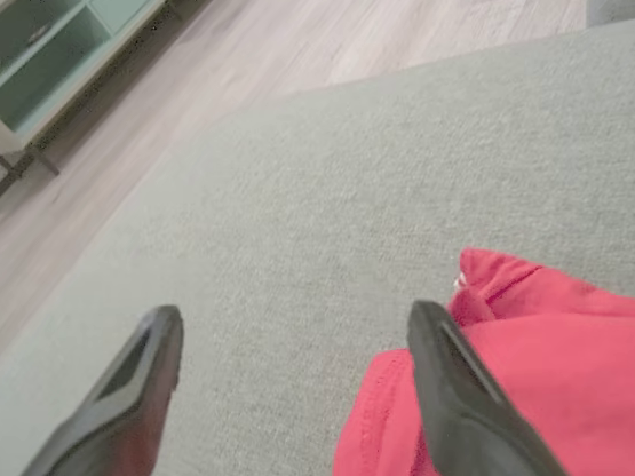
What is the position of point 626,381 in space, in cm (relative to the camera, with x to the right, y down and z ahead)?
(7.9, 3.7, 14.5)

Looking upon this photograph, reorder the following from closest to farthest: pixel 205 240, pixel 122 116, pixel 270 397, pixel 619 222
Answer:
pixel 619 222
pixel 270 397
pixel 205 240
pixel 122 116

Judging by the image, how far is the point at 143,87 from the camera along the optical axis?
208.1cm

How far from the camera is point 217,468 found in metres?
0.242

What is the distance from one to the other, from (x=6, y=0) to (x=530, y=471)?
220.5 centimetres

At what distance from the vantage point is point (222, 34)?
6.595 ft

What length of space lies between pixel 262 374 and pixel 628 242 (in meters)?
0.163

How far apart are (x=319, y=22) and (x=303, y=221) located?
143.5 centimetres

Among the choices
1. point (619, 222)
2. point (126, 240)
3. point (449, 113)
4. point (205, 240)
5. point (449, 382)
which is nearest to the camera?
point (449, 382)

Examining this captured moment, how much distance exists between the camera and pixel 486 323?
0.585 ft

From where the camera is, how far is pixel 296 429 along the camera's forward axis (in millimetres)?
233

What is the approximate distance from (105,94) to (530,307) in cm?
240.6

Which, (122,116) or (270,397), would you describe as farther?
(122,116)

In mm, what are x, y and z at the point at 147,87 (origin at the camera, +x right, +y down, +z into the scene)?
(-626, -550, 2066)

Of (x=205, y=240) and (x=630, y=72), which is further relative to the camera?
(x=205, y=240)

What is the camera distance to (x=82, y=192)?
5.567ft

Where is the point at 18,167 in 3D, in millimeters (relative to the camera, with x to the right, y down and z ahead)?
(-1174, -278, 2165)

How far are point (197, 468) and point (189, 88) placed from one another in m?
1.717

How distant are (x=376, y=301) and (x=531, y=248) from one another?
6.9cm

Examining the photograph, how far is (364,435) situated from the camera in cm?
17.6

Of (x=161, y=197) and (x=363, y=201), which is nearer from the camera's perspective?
(x=363, y=201)

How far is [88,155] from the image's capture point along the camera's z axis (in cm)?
190.1

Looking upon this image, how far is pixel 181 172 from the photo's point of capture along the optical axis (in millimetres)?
507
